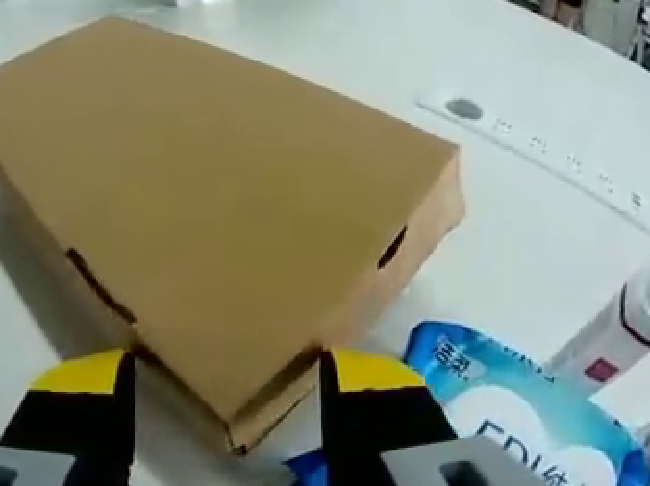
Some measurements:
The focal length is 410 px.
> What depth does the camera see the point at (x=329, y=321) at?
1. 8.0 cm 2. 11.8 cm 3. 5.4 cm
2
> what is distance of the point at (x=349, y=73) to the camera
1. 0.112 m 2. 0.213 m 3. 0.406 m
3
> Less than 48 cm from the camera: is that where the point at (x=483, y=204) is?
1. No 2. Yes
2
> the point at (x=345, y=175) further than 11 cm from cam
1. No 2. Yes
2
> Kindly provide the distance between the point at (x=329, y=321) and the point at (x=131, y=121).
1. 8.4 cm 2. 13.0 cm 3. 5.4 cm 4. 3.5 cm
2
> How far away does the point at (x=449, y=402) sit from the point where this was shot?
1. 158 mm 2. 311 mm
1
